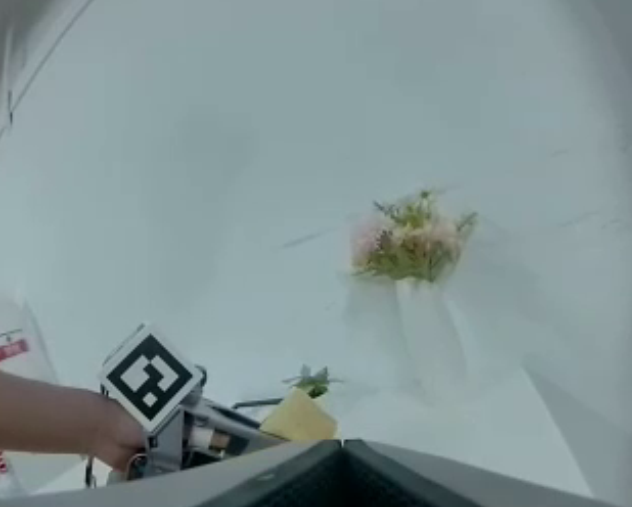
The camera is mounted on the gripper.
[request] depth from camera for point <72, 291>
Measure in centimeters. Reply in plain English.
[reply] 92.1 centimetres, roughly.
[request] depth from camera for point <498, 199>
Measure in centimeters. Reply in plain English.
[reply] 44.0 centimetres, roughly.
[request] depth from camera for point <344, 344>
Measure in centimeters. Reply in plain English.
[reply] 55.0 centimetres, roughly.
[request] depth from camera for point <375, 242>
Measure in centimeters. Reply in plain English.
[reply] 39.4 centimetres, roughly.
